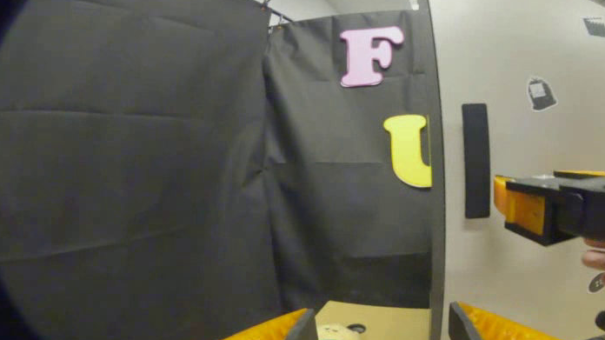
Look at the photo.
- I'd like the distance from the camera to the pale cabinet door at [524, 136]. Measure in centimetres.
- 25.6 centimetres
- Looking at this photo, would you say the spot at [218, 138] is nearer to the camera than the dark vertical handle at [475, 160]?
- No
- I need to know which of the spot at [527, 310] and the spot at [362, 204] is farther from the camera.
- The spot at [362, 204]
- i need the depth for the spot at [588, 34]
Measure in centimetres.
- 18.9 centimetres
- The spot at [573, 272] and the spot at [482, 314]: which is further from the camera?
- The spot at [573, 272]
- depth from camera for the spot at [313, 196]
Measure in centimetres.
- 107.6 centimetres
